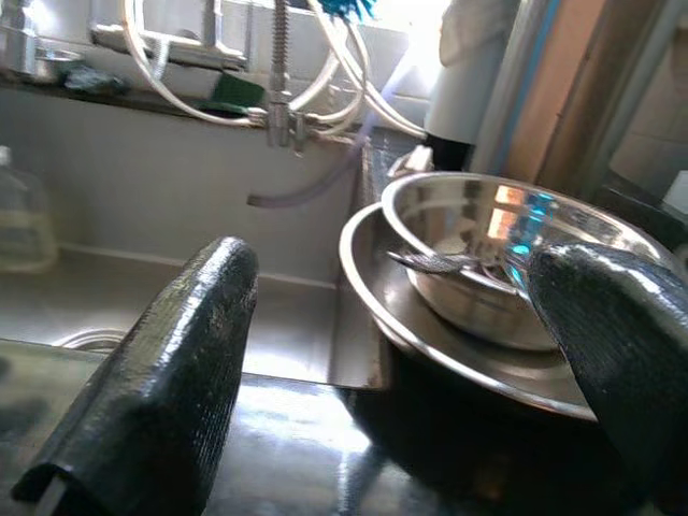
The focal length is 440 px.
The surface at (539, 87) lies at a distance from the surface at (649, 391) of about 12.7 in.
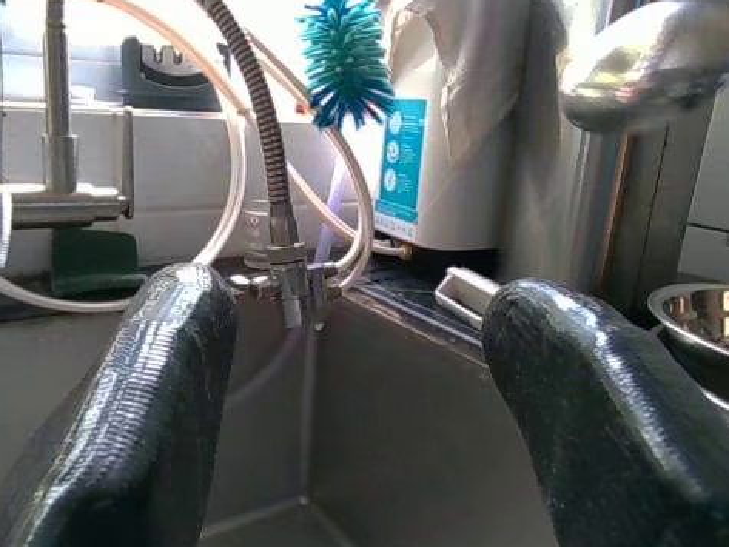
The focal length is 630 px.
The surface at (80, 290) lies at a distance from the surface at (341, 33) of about 9.9 in.
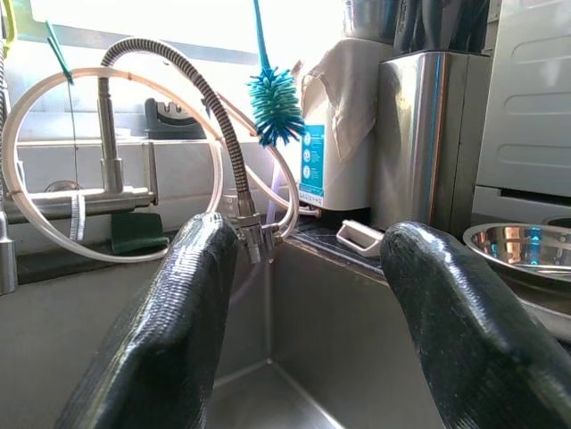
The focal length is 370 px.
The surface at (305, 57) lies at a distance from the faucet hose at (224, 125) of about 9.0 in.
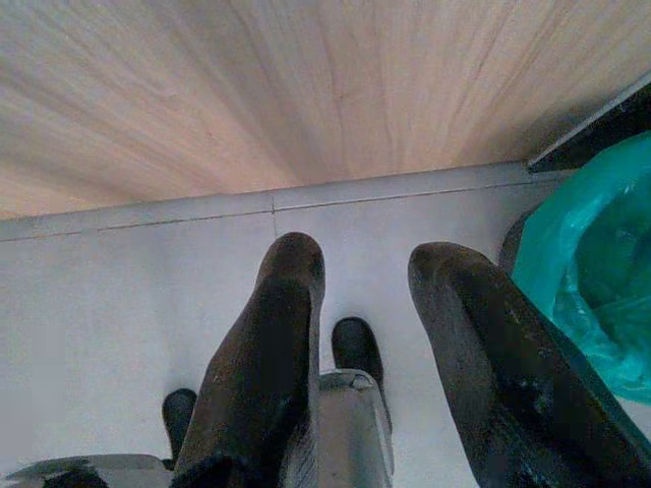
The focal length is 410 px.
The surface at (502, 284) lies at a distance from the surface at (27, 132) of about 16.8 in.
